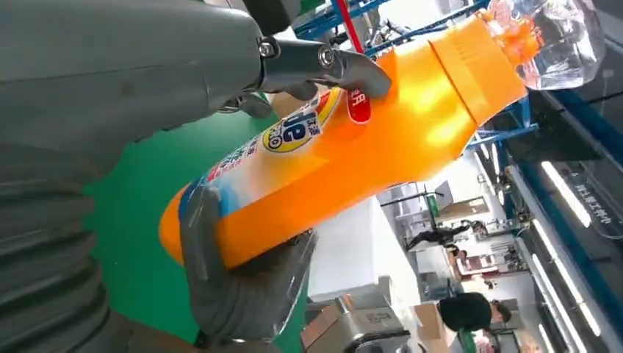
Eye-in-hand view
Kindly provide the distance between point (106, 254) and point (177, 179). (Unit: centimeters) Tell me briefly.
Somewhere around 15.6 cm.
